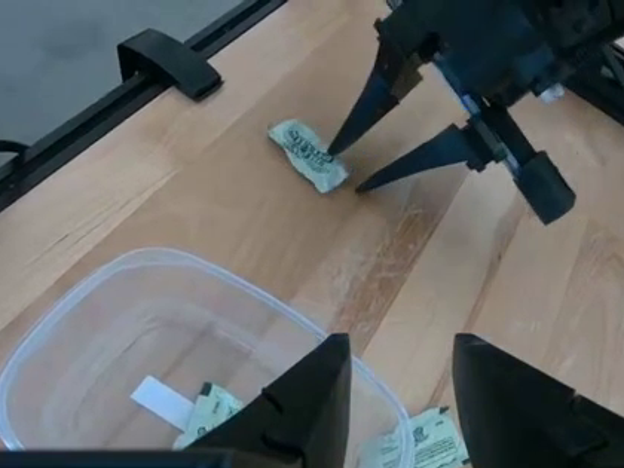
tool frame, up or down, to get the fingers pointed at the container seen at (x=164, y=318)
It's down in the gripper's frame.
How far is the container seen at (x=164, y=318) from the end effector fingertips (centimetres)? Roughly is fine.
Distance is 15 cm.
